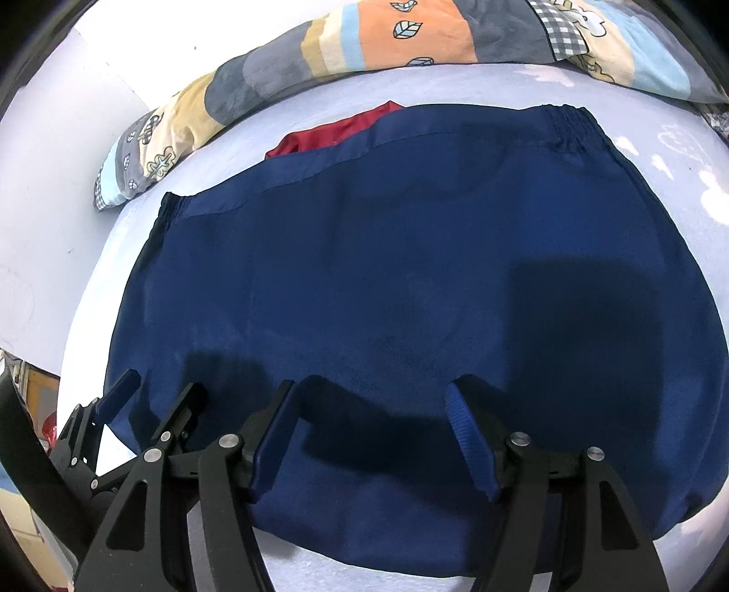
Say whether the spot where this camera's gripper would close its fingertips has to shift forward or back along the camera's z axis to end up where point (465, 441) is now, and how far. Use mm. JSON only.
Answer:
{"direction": "back", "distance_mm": 39}

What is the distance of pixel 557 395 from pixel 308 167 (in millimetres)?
243

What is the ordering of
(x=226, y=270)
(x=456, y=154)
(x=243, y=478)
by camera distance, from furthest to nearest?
(x=226, y=270) → (x=456, y=154) → (x=243, y=478)

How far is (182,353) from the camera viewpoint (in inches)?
7.22

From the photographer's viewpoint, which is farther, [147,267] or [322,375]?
[147,267]

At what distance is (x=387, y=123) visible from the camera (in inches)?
7.89

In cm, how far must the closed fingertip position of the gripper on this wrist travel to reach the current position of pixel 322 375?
2.8

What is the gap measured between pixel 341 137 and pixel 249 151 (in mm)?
195

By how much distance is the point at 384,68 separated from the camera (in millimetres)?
329

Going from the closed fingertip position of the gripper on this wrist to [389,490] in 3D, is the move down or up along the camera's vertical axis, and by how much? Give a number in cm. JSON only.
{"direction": "down", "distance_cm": 4.6}

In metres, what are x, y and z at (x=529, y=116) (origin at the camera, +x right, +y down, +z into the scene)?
(0.136, -0.166, 0.171)

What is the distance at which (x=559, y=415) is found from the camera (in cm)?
10.0

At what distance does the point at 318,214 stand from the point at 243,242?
69mm

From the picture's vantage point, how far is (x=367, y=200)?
16.9cm

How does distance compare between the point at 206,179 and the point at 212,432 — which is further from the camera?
the point at 206,179

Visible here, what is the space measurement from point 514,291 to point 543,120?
178 millimetres

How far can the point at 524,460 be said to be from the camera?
63 mm

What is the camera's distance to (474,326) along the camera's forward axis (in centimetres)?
12.5

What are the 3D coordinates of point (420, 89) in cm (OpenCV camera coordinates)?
(6.5, -28.4, 27.6)

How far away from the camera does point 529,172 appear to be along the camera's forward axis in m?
0.141

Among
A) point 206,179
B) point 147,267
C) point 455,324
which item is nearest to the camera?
point 455,324

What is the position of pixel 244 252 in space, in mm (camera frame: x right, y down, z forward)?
(-95, -44, 197)

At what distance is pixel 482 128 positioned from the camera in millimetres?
166

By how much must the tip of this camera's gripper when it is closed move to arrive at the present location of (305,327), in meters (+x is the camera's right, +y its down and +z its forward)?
(-0.037, -0.027, 0.026)

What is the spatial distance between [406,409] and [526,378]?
5.7 centimetres

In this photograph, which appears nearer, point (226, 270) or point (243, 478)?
point (243, 478)

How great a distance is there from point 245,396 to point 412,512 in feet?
0.362
